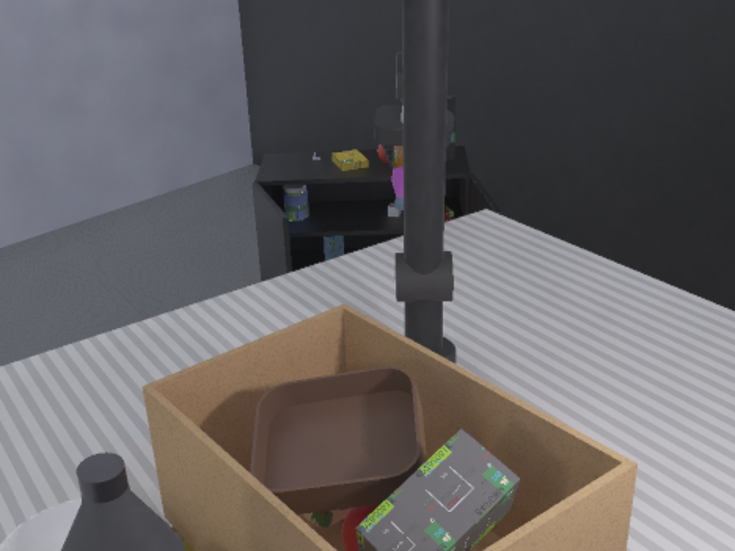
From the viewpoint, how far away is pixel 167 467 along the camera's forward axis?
2.929ft

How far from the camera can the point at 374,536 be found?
73.1 centimetres

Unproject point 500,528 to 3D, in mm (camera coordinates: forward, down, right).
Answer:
(917, 254, 131)

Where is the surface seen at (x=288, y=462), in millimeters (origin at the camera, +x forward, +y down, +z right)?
(869, 183, -78)

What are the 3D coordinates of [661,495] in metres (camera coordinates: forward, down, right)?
(0.983, 0.232, 0.305)

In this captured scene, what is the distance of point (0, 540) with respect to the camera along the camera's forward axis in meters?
0.918

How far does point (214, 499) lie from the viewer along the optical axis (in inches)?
32.13

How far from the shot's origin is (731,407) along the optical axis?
1.125 meters

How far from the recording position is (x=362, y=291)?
142.3cm

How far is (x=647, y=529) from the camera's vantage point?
936 mm

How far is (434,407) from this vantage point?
94.0cm

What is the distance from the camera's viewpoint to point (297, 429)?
900mm

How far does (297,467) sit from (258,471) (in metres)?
0.041
